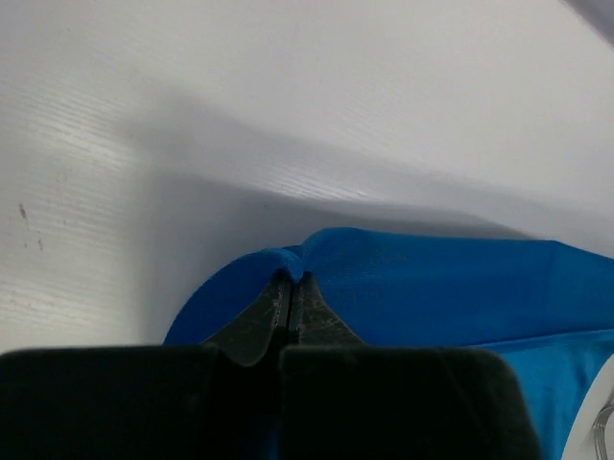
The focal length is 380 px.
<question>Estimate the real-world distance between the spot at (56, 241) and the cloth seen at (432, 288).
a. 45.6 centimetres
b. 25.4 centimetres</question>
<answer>b.</answer>
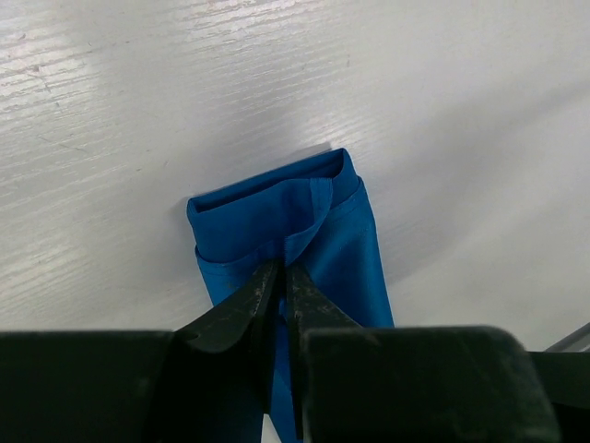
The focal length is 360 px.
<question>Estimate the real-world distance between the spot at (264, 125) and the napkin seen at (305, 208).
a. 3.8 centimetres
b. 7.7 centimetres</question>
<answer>a.</answer>
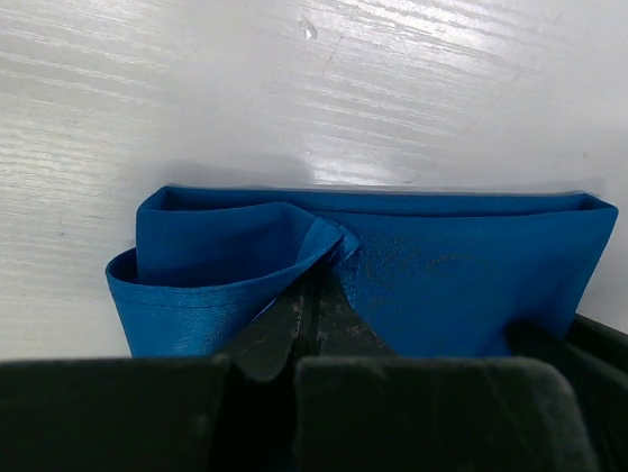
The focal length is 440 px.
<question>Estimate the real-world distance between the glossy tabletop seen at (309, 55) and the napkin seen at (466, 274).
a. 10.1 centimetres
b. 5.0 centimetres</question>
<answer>a.</answer>
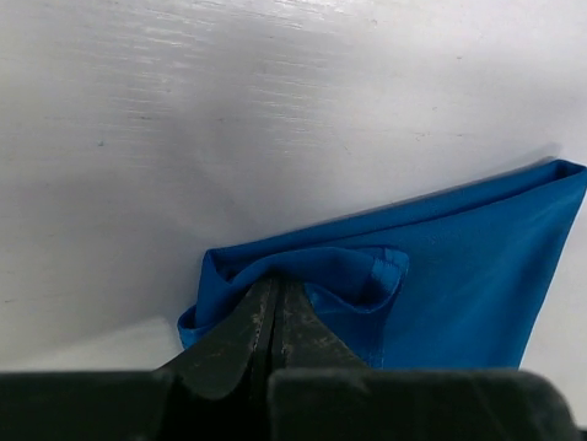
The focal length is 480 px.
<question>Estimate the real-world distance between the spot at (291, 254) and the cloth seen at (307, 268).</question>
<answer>0.8 centimetres</answer>
